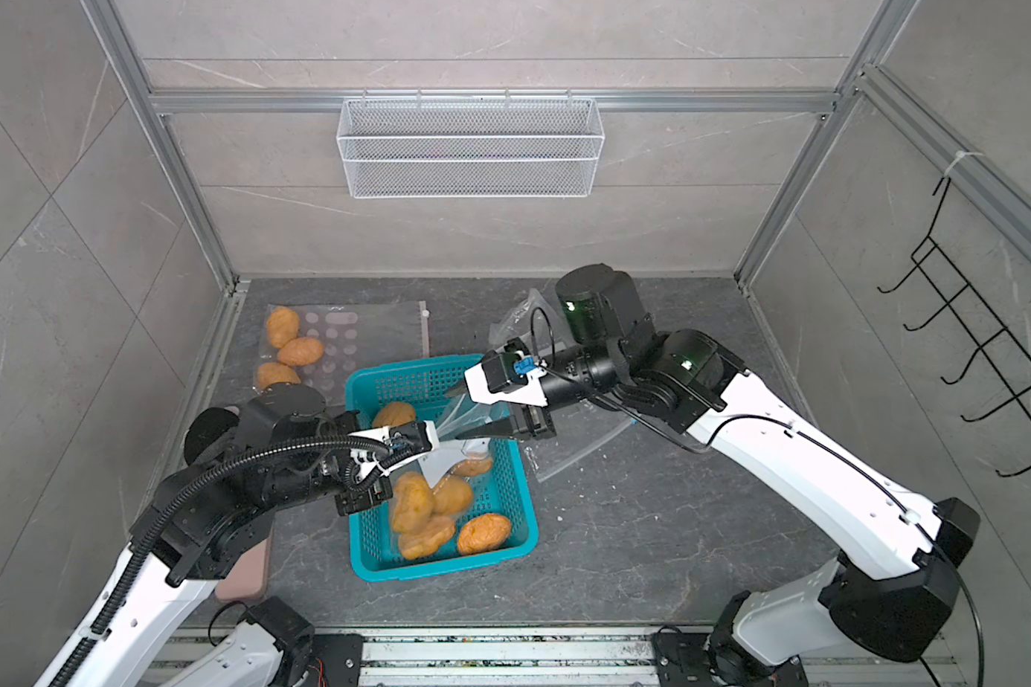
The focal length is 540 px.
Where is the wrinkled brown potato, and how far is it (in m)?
(283, 322), 1.085 m
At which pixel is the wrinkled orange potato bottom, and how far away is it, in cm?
(485, 533), 80.9 cm
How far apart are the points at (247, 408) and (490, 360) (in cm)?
23.6
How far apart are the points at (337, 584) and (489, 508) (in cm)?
26.0
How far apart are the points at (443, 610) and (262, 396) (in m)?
0.516
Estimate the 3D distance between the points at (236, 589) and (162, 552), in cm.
44.3
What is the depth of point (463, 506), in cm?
84.3
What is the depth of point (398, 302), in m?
1.192
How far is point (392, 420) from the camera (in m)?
0.944
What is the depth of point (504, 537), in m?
0.828
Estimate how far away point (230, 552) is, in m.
0.433
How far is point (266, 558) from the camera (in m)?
0.830
